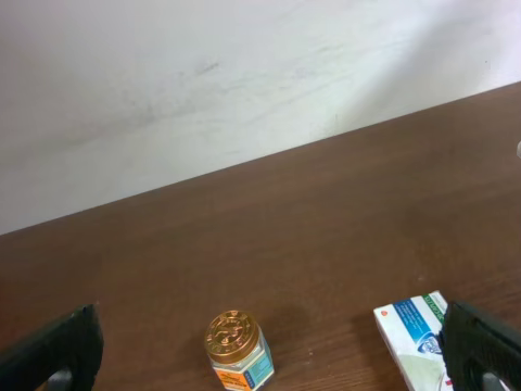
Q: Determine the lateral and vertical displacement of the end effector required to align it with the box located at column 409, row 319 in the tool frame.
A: 9.5 cm right, 11.3 cm down
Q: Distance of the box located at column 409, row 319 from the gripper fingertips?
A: 18.5 cm
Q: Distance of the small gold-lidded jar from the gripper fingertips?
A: 15.8 cm
